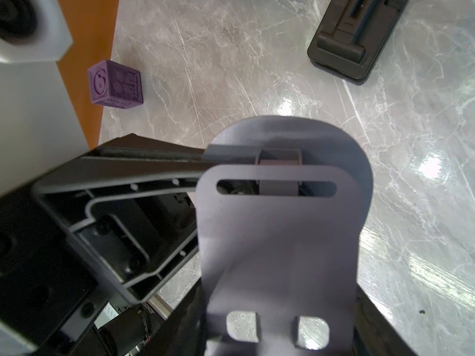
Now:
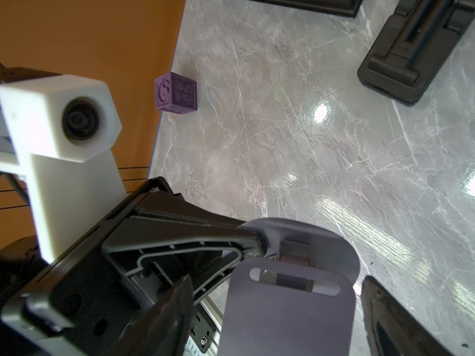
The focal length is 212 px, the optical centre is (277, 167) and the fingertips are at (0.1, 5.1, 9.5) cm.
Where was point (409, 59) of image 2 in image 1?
[355, 35]
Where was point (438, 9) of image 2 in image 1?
out of view
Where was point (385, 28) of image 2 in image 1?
[331, 6]
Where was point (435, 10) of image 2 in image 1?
out of view
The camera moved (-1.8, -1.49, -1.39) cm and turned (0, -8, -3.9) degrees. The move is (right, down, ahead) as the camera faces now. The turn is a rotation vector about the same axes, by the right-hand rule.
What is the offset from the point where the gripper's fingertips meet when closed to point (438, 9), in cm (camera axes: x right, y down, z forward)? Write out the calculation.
Same point in image 1: out of view, so can't triangulate
Depth by eye ≈ 19.6 cm
Right of the camera ≈ 15.0 cm
Down from the camera ≈ -13.6 cm
From the fingertips = (right, down, depth) - fingertips = (15.0, -13.6, 19.6) - (0.1, 5.1, 9.5) = (14.9, -18.7, 10.1) cm
Would closing now pinch that exact spot? no
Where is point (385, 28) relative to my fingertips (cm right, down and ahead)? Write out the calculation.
Same point in image 1: (331, 6)
Lens distortion: small
With the camera's turn undone = (331, 6) rotated by (0, 8, 3.9) degrees = (376, 3)
Shift in y = 3 - 28 = -25 px
Pixels from centre = 3 - 167 = -164 px
Depth = (focal length · move down - pixels from centre · move ahead) / shift = (212 · (-1.49) - (-164) · (-1.39)) / (-25) = (-315.88 - 227.96) / (-25) = -543.84 / (-25) = 21.8 cm
Right of the camera ≈ 11.2 cm
Down from the camera ≈ -13.3 cm
From the fingertips = (right, down, depth) - fingertips = (11.2, -13.3, 21.8) - (0.1, 5.1, 9.5) = (11.1, -18.4, 12.3) cm
Would closing now pinch that exact spot? no
